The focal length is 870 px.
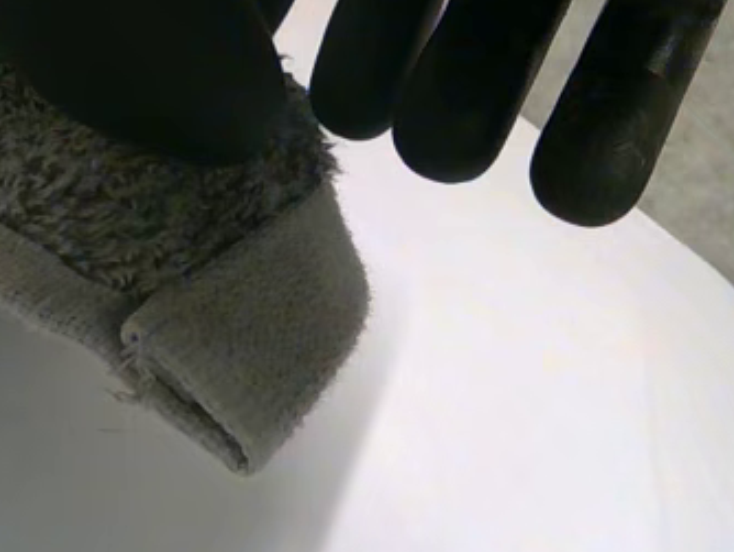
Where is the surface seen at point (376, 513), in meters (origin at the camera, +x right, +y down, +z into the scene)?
(0.002, 0.061, 0.230)

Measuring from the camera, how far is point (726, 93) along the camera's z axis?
24.06 inches

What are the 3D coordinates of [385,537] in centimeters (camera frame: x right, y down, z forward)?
(0.5, 6.6, 22.6)

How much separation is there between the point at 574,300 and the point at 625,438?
0.289 ft

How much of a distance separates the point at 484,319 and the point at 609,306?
12.8 centimetres

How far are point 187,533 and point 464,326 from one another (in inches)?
6.52

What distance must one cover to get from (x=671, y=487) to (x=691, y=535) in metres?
0.022

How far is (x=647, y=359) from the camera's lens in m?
0.431

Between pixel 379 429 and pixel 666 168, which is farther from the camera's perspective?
pixel 666 168

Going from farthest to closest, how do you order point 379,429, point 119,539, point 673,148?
point 673,148, point 379,429, point 119,539

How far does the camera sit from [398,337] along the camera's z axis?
0.976 ft

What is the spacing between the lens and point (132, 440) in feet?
0.642

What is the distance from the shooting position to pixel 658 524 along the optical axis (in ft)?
1.059

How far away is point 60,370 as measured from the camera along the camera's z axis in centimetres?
19.7

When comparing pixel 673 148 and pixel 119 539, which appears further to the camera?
pixel 673 148

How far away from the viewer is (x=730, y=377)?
0.497 metres

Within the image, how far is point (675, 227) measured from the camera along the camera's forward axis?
661 mm

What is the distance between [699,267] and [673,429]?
27.8 cm

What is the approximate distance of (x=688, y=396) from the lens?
432 millimetres

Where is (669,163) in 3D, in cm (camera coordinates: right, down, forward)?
(22.1, -8.3, 64.2)

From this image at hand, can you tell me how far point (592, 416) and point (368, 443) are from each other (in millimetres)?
131

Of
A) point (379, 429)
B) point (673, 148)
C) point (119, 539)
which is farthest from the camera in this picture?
point (673, 148)
